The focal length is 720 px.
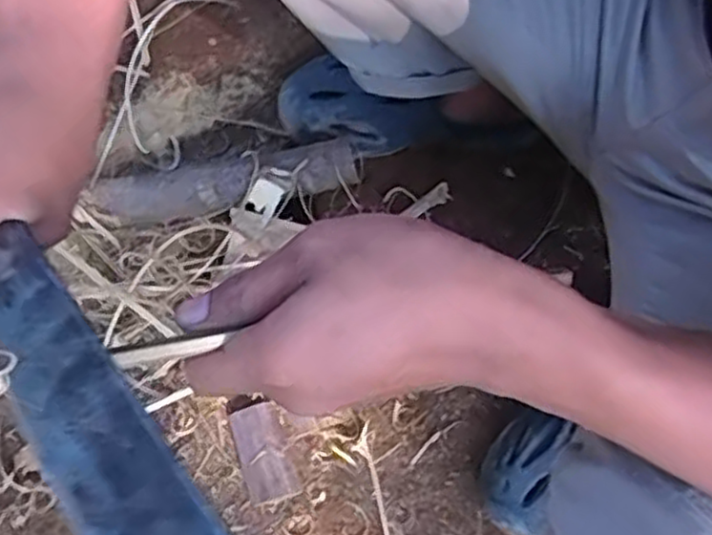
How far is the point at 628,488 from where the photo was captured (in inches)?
13.01

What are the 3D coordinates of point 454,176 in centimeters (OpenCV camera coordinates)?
(10.2, -9.4, 74.4)

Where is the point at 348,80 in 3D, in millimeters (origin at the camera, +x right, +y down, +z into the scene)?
(-7, -180, 697)

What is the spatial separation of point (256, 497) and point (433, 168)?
36.9cm

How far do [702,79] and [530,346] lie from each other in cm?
24.6

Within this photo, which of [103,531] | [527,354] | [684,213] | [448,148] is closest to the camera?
[103,531]

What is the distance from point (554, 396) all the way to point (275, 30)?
596 mm

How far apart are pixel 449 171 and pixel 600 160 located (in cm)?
25.1

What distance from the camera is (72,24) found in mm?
287

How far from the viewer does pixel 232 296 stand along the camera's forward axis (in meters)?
0.28

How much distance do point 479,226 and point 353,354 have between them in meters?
0.50

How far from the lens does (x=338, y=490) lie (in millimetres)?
687

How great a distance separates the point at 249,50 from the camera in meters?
0.76

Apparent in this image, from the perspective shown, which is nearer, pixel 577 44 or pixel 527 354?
pixel 527 354

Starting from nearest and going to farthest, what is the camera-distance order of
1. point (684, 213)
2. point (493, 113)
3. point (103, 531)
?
point (103, 531) → point (684, 213) → point (493, 113)

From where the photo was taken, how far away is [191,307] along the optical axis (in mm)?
285

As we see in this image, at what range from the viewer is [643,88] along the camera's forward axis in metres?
0.46

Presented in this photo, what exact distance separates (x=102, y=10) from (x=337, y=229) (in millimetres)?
134

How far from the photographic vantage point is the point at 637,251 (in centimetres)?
48.5

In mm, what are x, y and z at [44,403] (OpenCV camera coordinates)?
(-102, 44, 236)

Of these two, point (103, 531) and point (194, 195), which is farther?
point (194, 195)

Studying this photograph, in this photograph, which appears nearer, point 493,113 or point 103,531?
point 103,531

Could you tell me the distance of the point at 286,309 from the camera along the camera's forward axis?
25.8cm
